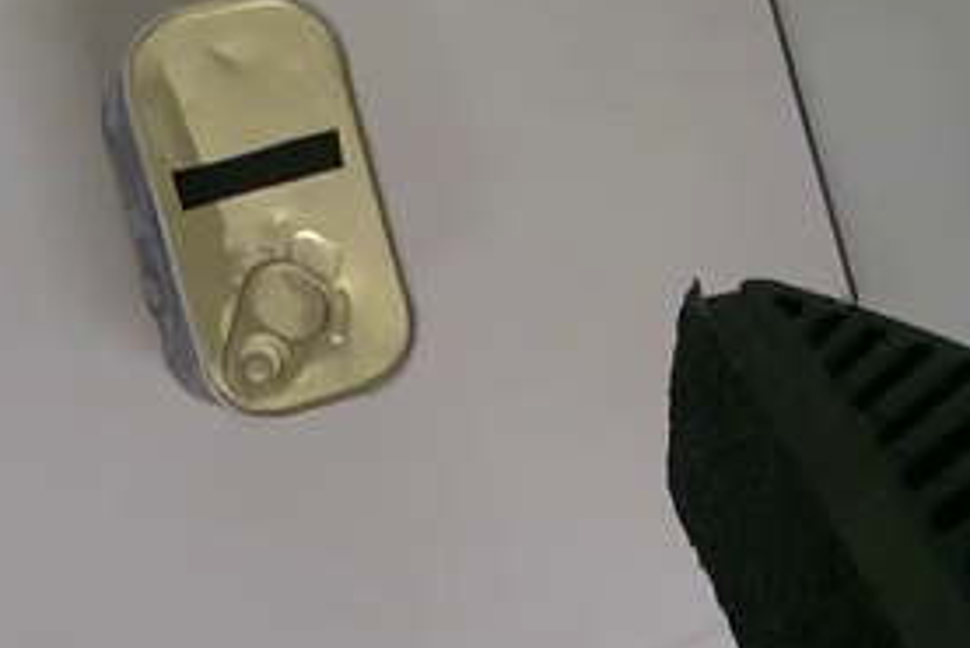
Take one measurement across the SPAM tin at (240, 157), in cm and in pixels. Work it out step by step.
Real size ≈ 9.9 cm
Edges: (199, 6), (310, 408)
Size in pixels = √((310 - 199)² + (408 - 6)²) = 417 px
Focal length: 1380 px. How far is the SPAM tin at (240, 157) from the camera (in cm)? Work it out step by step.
Depth = focal length · real size / size in pixels = 1380 · 9.9 / 417 = 32.8 cm
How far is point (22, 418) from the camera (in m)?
0.353
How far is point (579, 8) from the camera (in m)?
0.417
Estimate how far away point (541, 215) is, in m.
0.406
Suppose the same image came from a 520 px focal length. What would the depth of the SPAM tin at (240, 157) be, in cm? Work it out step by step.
Depth = focal length · real size / size in pixels = 520 · 9.9 / 417 = 12.3 cm
